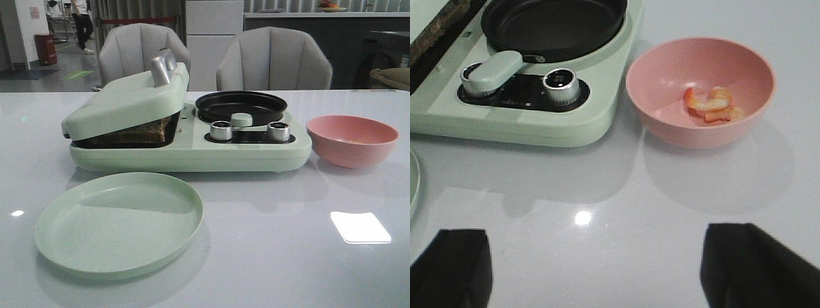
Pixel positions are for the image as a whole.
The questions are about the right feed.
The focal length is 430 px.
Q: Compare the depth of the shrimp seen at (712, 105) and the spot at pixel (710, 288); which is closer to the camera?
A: The spot at pixel (710, 288).
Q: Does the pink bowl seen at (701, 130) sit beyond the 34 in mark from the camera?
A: No.
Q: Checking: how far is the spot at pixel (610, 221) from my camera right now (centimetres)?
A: 37.2 cm.
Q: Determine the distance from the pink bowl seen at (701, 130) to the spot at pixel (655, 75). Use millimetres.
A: 106 mm.
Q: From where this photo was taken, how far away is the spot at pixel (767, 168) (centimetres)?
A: 39.7 cm.
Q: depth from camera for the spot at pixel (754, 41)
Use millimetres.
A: 524 mm.
